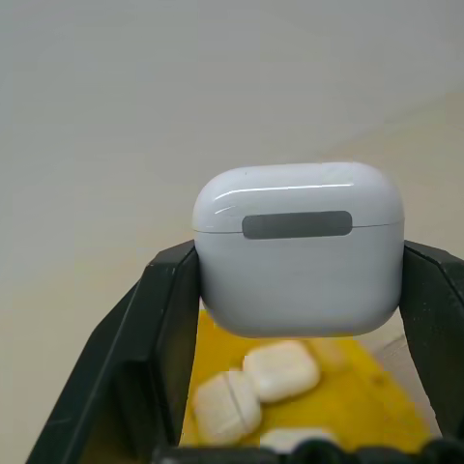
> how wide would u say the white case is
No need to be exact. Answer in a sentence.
The width across the white case works out to 47 millimeters.
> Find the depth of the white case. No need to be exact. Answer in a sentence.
The camera depth at the white case is 86 millimeters.
